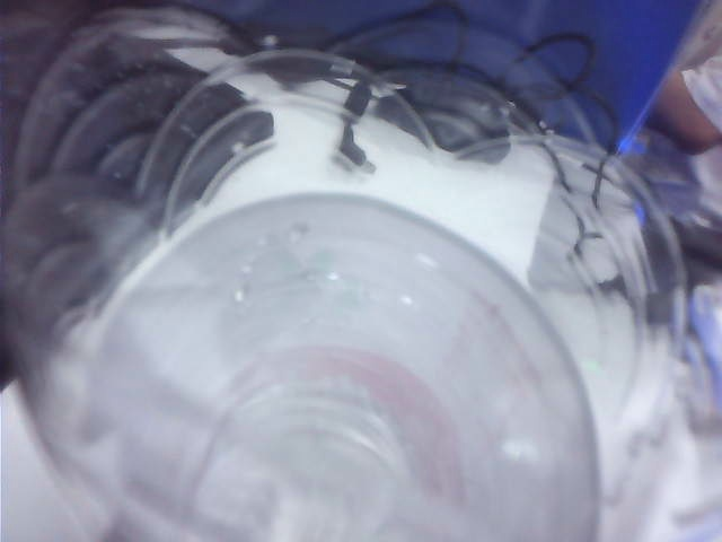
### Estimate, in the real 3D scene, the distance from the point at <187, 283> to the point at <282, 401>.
7.2 cm

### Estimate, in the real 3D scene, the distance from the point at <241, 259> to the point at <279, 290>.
2.5 cm

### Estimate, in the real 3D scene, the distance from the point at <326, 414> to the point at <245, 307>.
6.2 cm

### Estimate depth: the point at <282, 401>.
20.7 cm

